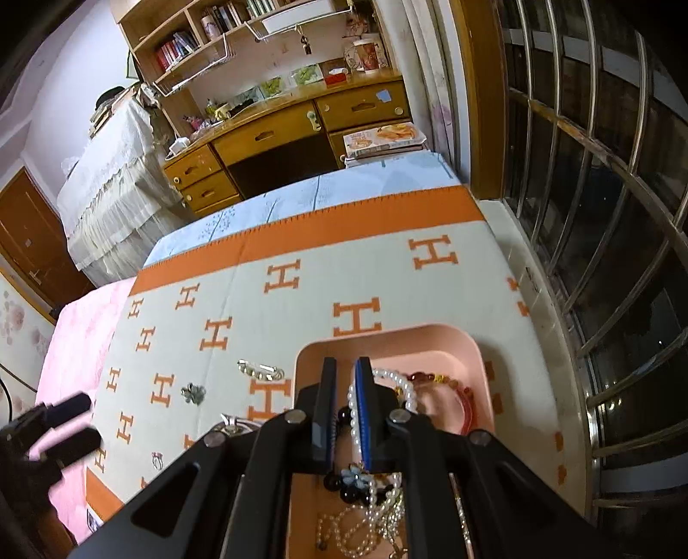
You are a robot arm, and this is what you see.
- does the camera sit more than 9 cm from the surface at (x=533, y=345)
= yes
- What's the camera's distance to the surface at (x=297, y=154)? Give it in centimeters. Just the number.
= 105
- Distance from camera: which is greater, the surface at (x=276, y=155) or the surface at (x=322, y=315)?
= surface at (x=276, y=155)
- Give the depth of the surface at (x=310, y=158) relative to the camera. Give it in centimeters. Just the number.
= 107
- Let me check the distance from the surface at (x=533, y=345) to the surface at (x=271, y=406). Give it in centimeters. Just the number.
= 24
- Calculate the distance from the surface at (x=276, y=155) to the surface at (x=322, y=315). Give it in centimeters. Just the number.
= 109
- So how far away from us is the surface at (x=450, y=145) in this picture? Give it in centimeters. Just the number.
= 85
